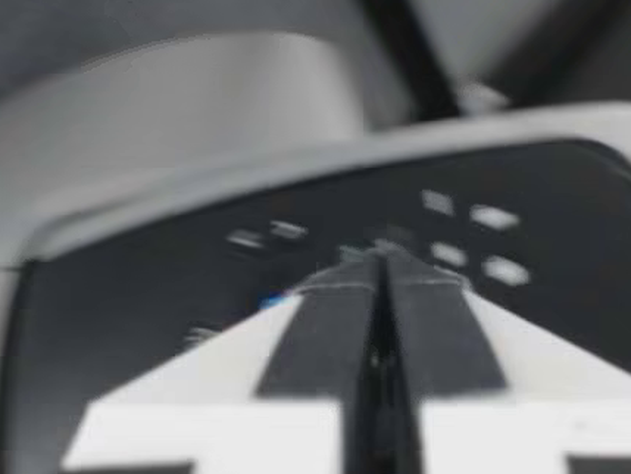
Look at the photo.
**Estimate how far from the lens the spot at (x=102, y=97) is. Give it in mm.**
309 millimeters

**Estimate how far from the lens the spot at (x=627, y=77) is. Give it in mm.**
557 millimeters

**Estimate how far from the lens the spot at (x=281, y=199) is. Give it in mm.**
257 millimeters

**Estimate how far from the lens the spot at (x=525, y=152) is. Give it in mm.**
246 millimeters

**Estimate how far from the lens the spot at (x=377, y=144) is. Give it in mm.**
260 millimeters

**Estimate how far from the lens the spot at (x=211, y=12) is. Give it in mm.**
415 millimeters

